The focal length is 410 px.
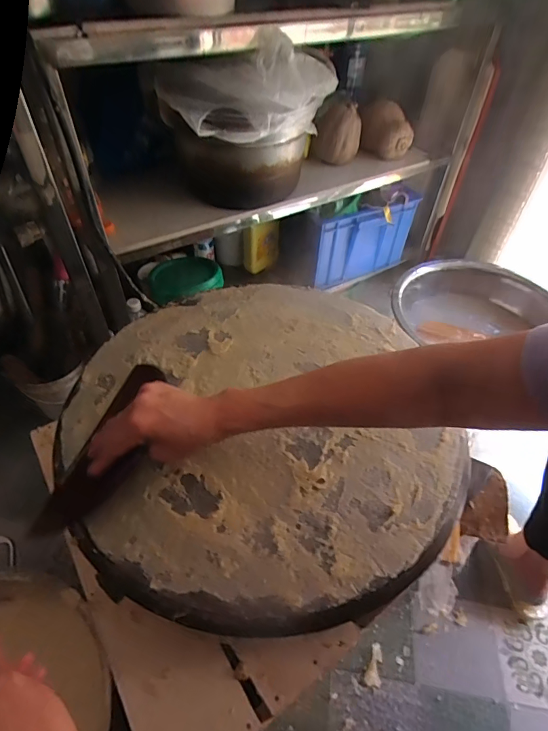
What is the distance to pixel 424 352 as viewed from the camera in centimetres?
37.9

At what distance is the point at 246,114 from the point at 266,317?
0.384m

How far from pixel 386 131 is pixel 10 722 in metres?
1.231

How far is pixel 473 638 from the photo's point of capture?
0.732 metres

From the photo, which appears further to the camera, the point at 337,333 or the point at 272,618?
the point at 337,333

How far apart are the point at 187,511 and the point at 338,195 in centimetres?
87.6

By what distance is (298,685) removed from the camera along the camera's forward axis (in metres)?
0.486

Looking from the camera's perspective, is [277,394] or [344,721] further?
[344,721]

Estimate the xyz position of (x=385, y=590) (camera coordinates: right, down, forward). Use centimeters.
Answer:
(10.5, 21.2, 38.8)

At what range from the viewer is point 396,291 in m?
0.841

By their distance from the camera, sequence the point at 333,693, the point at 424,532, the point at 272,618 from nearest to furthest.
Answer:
the point at 272,618 < the point at 424,532 < the point at 333,693

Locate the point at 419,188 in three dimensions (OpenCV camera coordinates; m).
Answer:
(0.436, -0.529, 1.233)

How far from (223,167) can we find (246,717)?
35.04 inches

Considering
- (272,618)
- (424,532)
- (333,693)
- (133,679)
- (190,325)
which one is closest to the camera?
(272,618)

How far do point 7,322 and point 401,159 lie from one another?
3.519ft

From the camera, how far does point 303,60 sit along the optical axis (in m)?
0.760

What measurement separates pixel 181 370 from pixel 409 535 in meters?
0.332

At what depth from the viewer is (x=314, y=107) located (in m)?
0.813

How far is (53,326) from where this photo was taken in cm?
90.9

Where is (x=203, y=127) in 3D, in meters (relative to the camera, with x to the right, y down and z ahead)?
(-0.125, -0.426, 0.734)

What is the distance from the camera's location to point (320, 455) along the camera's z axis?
46.5cm

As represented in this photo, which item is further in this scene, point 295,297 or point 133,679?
point 295,297

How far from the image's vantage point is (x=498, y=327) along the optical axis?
0.847 meters
